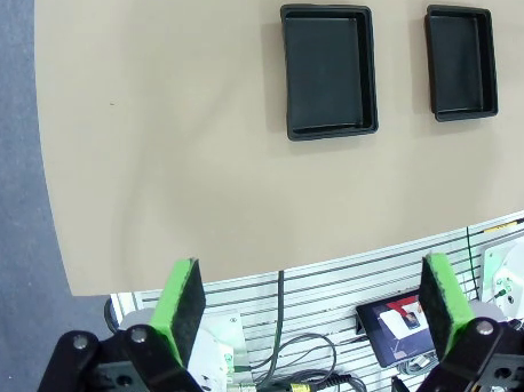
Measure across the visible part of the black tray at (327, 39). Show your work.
Actual size ≈ 18.9 cm
Opposite edges: (325, 6), (332, 136)
Size in pixels = √((332 - 325)² + (136 - 6)²) = 130 px
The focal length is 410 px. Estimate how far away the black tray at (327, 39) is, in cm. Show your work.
Depth = focal length · actual size / size in pixels = 410 · 18.9 / 130 = 59.6 cm
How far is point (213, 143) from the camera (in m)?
0.564
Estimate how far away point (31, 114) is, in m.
1.205
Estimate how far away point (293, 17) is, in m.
0.581
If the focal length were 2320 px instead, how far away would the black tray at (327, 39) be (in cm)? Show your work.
Depth = focal length · actual size / size in pixels = 2320 · 18.9 / 130 = 337.3 cm
